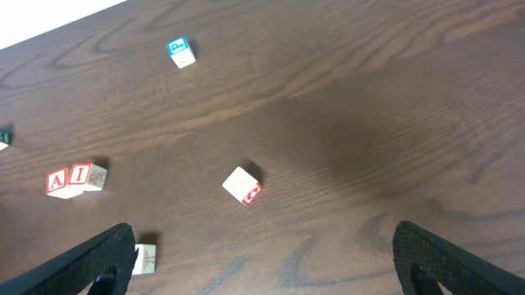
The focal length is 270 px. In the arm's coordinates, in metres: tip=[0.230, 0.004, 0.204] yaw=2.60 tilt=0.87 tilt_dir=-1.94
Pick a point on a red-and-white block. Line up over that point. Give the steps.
Red-and-white block: pixel (241, 184)
Spot straight below the gripper: (300, 259)
Offset right in the picture ≈ -0.059 m
Offset up in the picture ≈ 0.077 m
Picture right, in the arm's axes = (cos(yaw), sin(yaw)) = (cos(2.60), sin(2.60)) = (-0.857, 0.516)
Picture up, in the arm's axes = (-sin(yaw), cos(yaw)) = (-0.516, -0.857)
Move = offset right * picture right + offset up * picture up = -0.059 * (-0.857, 0.516) + 0.077 * (-0.516, -0.857) = (0.011, -0.096) m
Target = tip + move = (0.230, 0.004) + (0.011, -0.096) = (0.241, -0.092) m
Distance to move = sqrt(0.011^2 + (-0.096)^2) = 0.097 m
Lined up to begin with (within 0.02 m)? 0.097 >= 0.02, so no
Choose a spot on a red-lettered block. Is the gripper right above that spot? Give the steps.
Red-lettered block: pixel (61, 191)
Spot straight below the gripper: (300, 259)
Offset right in the picture ≈ -0.307 m
Offset up in the picture ≈ 0.080 m
Picture right, in the arm's axes = (cos(yaw), sin(yaw)) = (cos(2.60), sin(2.60)) = (-0.857, 0.516)
Picture up, in the arm's axes = (-sin(yaw), cos(yaw)) = (-0.516, -0.857)
Move = offset right * picture right + offset up * picture up = -0.307 * (-0.857, 0.516) + 0.080 * (-0.516, -0.857) = (0.222, -0.227) m
Target = tip + move = (0.230, 0.004) + (0.222, -0.227) = (0.452, -0.223) m
Distance to move = sqrt(0.222^2 + (-0.227)^2) = 0.318 m
Lined up (within 0.02 m)? 0.318 >= 0.02, so no
